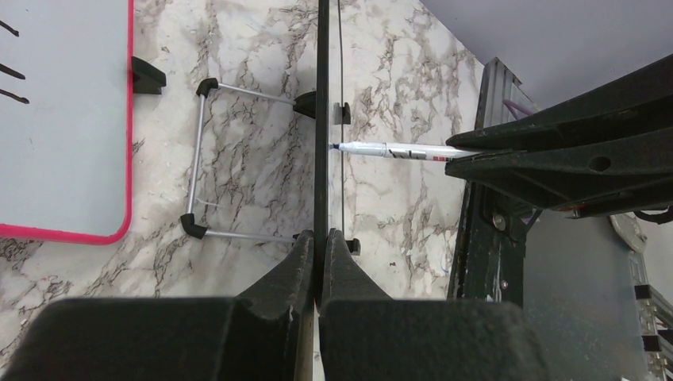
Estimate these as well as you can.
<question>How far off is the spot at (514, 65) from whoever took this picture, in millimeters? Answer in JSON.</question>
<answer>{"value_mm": 728}</answer>
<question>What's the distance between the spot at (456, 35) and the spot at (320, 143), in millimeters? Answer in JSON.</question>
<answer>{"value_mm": 687}</answer>
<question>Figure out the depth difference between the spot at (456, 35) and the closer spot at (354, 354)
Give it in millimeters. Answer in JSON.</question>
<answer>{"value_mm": 678}</answer>
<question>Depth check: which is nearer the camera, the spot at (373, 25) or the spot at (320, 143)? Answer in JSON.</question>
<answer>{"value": "spot at (320, 143)"}</answer>
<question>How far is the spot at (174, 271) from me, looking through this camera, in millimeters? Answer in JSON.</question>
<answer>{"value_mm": 275}</answer>
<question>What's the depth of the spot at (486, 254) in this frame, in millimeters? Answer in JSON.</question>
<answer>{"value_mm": 494}</answer>
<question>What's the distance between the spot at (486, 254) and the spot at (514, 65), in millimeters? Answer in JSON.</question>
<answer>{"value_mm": 460}</answer>
